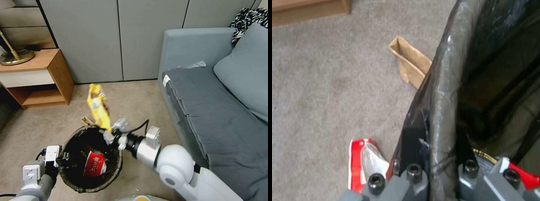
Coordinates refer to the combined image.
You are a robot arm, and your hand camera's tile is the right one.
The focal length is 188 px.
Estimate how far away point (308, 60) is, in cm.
67.2
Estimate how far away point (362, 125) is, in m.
0.54
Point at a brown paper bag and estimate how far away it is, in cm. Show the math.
Location: (411, 62)
Edges: (399, 71), (417, 49)
Size in the image = √((417 − 399)² + (71 − 49)²) = 28 px
Physical size ≈ 7.9 cm
Depth = focal length × physical size ÷ size in the image = 188 × 7.9 ÷ 28 = 53.0 cm
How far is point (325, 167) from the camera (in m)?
0.51
